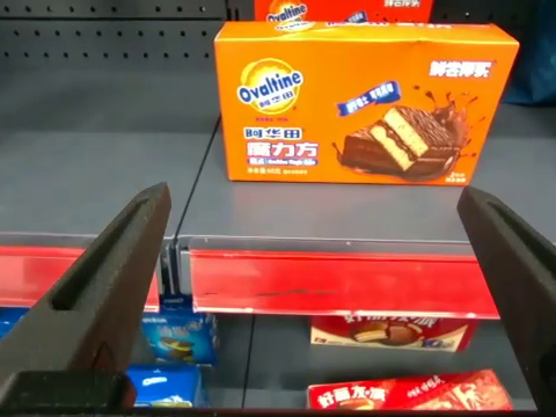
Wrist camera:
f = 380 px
Can you tell how far the smooth grey shelf @ [59, 174] is from the camera, in inches? Digits only.
11.6
Can you tell how far pixel [466, 61] is from the camera, in inches? Digits only.
8.7
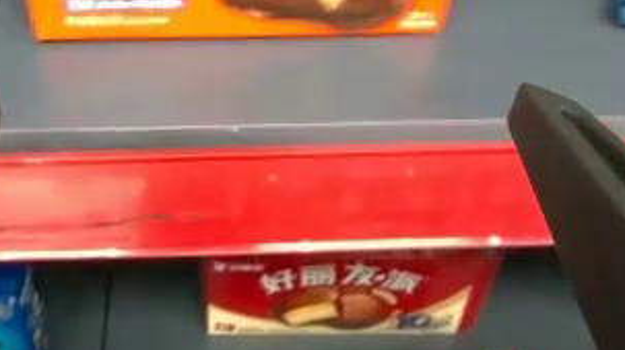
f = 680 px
Can you tell how far pixel [599, 7] is from the camera, in inches? Digits only.
13.7
Can you tell how far pixel [401, 316] is from the camera, in inches? Digits only.
27.7
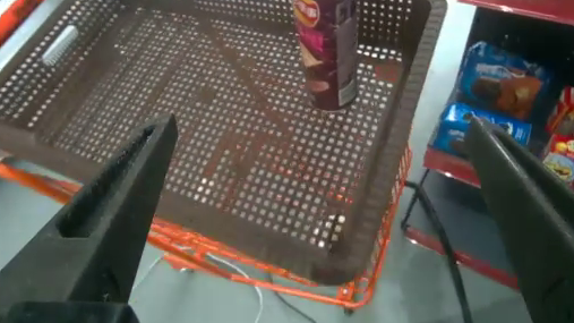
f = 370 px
Can you tell how far the brown perforated plastic basket @ [63, 101] is from the camera, in inches? Digits only.
21.4
Can you tell how far pixel [306, 142] is from the camera, in inches? Digits only.
18.3
